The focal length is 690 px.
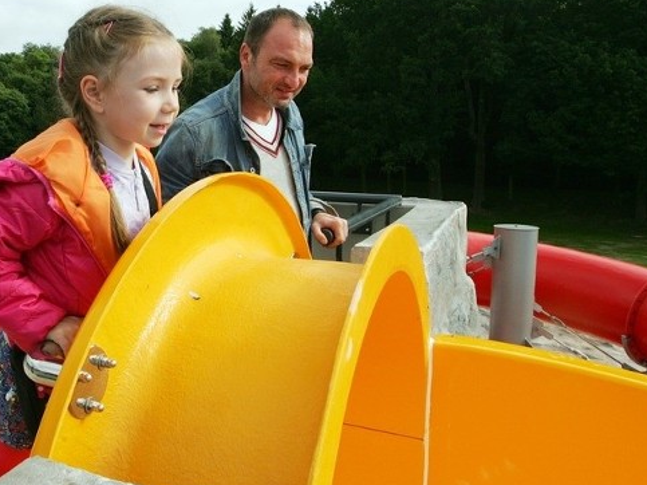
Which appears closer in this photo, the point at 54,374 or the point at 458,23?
the point at 54,374

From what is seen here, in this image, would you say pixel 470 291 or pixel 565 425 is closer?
pixel 565 425

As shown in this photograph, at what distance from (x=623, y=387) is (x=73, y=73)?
189 cm

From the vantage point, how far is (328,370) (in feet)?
4.11

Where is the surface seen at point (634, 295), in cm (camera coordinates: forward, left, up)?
(515, -230, -39)

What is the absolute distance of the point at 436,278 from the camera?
3.38 metres

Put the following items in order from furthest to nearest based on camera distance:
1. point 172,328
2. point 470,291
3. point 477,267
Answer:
1. point 477,267
2. point 470,291
3. point 172,328

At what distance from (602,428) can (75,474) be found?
1.89 meters

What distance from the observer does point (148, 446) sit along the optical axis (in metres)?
1.23

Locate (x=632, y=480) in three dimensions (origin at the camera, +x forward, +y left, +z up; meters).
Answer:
(2.26, -1.01, -0.78)

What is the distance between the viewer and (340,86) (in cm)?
3188

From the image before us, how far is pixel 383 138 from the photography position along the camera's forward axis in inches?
1175

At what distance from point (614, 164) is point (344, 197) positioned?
73.7ft

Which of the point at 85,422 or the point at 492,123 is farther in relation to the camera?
the point at 492,123

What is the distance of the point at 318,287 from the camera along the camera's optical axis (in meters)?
1.46

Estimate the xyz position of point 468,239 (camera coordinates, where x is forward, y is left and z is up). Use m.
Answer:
(6.64, -1.39, 0.03)

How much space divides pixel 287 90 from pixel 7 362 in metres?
1.59

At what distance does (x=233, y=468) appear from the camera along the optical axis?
47.0 inches

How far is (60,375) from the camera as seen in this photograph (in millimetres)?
1121

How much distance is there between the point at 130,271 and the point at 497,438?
1.60 metres

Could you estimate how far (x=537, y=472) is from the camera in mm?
2351

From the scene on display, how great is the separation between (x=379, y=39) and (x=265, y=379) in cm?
3072

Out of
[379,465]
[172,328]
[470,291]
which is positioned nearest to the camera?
[172,328]
